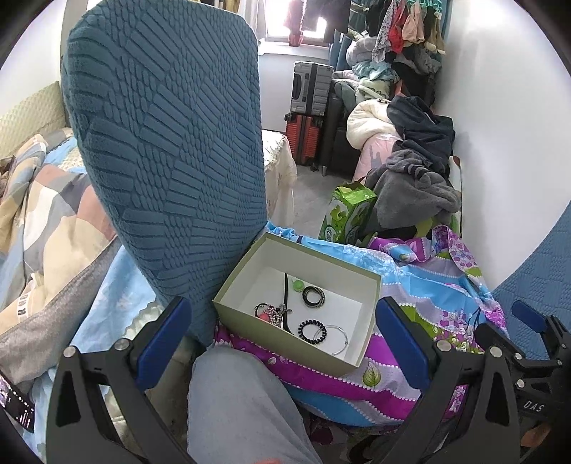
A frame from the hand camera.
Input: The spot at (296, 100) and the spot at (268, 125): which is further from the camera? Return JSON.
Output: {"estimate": "spot at (268, 125)"}
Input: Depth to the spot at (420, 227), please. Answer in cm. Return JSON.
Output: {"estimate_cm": 70.4}
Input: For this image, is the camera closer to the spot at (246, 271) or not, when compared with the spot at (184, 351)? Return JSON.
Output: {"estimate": false}
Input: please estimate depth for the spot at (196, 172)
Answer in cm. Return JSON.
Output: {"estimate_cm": 24.7}
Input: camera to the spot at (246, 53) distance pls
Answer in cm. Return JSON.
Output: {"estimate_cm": 26.9}
